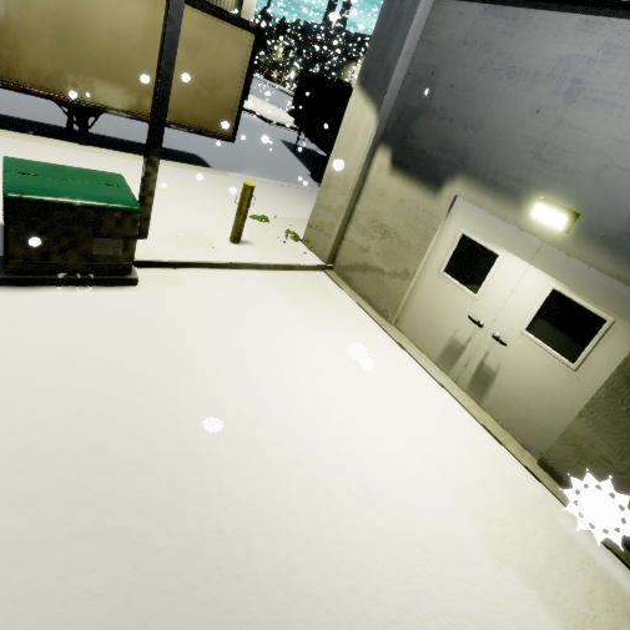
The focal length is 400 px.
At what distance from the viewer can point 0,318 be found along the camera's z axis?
14.6 ft

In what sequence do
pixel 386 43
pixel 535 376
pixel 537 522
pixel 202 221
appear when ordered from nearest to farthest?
pixel 537 522 → pixel 535 376 → pixel 386 43 → pixel 202 221

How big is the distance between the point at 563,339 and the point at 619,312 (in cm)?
71

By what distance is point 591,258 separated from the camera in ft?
14.7

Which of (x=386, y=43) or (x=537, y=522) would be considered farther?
(x=386, y=43)

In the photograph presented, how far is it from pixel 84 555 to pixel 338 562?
1876 millimetres

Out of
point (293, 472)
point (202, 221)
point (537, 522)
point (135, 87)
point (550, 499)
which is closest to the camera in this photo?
point (293, 472)

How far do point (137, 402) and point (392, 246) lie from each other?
4697mm

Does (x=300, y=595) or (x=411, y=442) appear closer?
(x=300, y=595)

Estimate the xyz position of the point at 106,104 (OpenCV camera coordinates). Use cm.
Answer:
(-460, -470, 879)

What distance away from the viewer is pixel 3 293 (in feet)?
15.7

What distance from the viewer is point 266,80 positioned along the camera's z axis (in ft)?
227

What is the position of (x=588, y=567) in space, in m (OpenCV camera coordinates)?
(2.83, 2.58, 4.17)

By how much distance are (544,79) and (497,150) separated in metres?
0.97

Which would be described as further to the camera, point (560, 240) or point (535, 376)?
point (535, 376)

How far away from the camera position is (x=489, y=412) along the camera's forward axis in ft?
19.0

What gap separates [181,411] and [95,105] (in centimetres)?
793

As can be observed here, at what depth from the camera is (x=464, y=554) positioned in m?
3.85

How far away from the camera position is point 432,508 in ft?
13.6

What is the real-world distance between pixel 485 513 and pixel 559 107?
15.8ft

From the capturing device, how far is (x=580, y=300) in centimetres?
468

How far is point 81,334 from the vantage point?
4615 millimetres

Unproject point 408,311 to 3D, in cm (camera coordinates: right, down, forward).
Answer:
(164, -9, 685)
